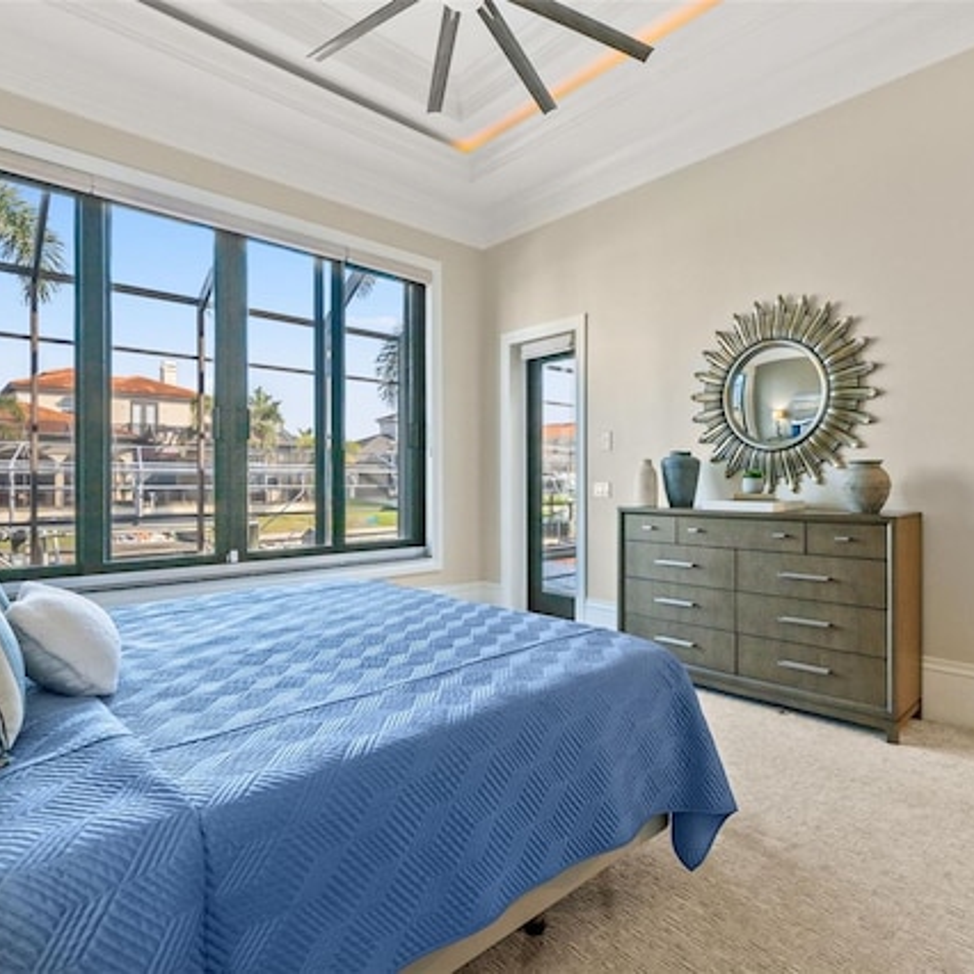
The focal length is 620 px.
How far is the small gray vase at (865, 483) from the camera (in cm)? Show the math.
Edge pixels: (833, 485), (891, 485)
Physical span ≈ 25.9 cm
Span in the image = 891 − 833 = 58 px
Depth = focal length × physical span ÷ span in the image = 620 × 25.9 ÷ 58 = 276.9 cm
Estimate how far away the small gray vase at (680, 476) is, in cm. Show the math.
Edge pixels: (680, 450), (680, 508)
Physical span ≈ 32.3 cm
Span in the image = 508 − 450 = 58 px
Depth = focal length × physical span ÷ span in the image = 620 × 32.3 ÷ 58 = 345.3 cm
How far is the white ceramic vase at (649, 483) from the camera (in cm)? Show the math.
Edge pixels: (647, 458), (647, 507)
Physical span ≈ 29.5 cm
Span in the image = 507 − 458 = 49 px
Depth = focal length × physical span ÷ span in the image = 620 × 29.5 ÷ 49 = 373.3 cm
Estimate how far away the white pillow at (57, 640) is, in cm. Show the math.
Edge pixels: (17, 639), (121, 640)
Physical span ≈ 22.4 cm
Span in the image = √((121 − 17)² + (640 − 639)²) = 104 px
Depth = focal length × physical span ÷ span in the image = 620 × 22.4 ÷ 104 = 133.5 cm
